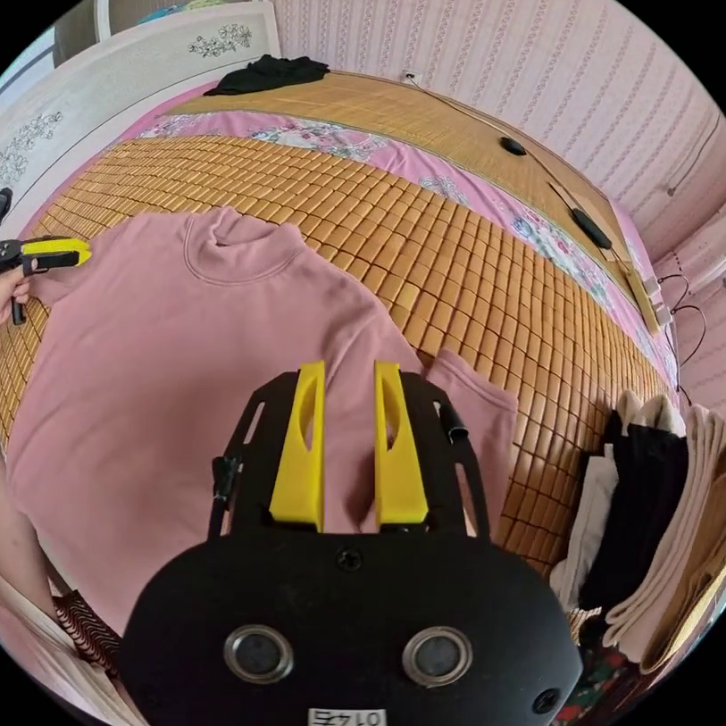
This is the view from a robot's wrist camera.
distance camera to the surface at [423, 210]:
344 millimetres.
nearer the camera, the surface at [455, 325] or the surface at [500, 237]:
The surface at [455, 325].
Euclidean distance the surface at [423, 210] to the surface at [455, 325]:
207 millimetres.
